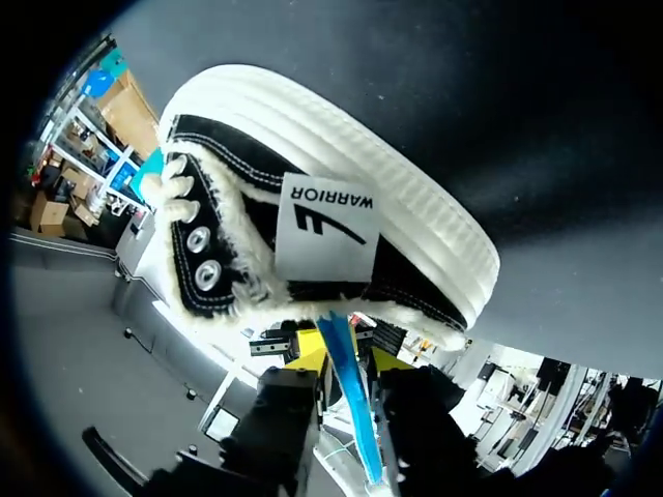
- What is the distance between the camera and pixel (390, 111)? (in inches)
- 2.5 inches, roughly.
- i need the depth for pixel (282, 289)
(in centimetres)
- Somewhere near 7.6 centimetres.
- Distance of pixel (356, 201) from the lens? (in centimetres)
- Looks like 7.9 centimetres.
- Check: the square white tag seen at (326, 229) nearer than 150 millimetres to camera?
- Yes
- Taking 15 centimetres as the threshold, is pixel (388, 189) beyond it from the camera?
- No
